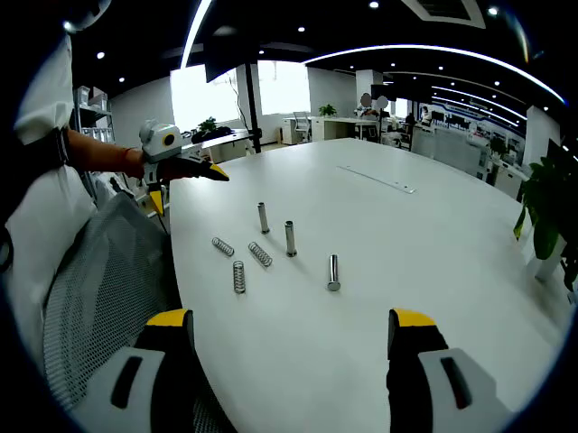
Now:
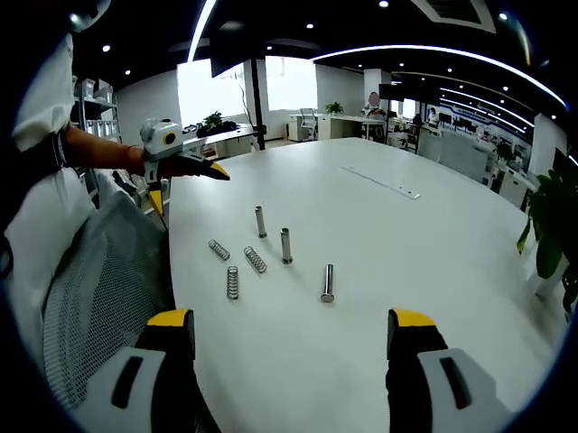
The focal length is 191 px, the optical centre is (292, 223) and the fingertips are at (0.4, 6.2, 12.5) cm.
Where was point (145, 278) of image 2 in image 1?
[148, 278]
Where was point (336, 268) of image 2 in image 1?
[340, 259]
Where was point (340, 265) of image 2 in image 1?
[343, 256]
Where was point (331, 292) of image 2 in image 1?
[337, 281]
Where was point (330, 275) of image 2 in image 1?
[335, 266]
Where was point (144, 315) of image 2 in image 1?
[148, 314]
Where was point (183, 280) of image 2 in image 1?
[188, 278]
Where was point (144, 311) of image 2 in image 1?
[147, 310]
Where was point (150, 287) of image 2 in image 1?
[152, 287]
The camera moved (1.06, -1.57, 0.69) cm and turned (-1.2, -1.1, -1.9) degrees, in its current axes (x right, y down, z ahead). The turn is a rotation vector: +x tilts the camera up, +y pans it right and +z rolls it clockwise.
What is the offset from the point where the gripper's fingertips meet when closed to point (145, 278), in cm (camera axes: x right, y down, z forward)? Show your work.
Same point in image 1: (148, 278)
Lens distortion: too large to triangulate
Estimated depth: about 23.6 cm
Right of the camera: about -24.0 cm
Down from the camera: about 8.9 cm
From the fingertips = (right, down, depth) - fingertips = (-24.0, 8.9, 23.6) - (0.4, 6.2, 12.5) = (-24.4, 2.7, 11.1) cm
Would closing now pinch that exact spot? no
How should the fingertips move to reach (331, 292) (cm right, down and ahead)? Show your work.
Same point in image 1: (337, 281)
Lens distortion: too large to triangulate
Estimated depth: about 22.3 cm
Right of the camera: about 4.9 cm
Down from the camera: about 8.6 cm
From the fingertips = (right, down, depth) - fingertips = (4.9, 8.6, 22.3) - (0.4, 6.2, 12.5) = (4.5, 2.4, 9.8) cm
Would closing now pinch that exact spot? no
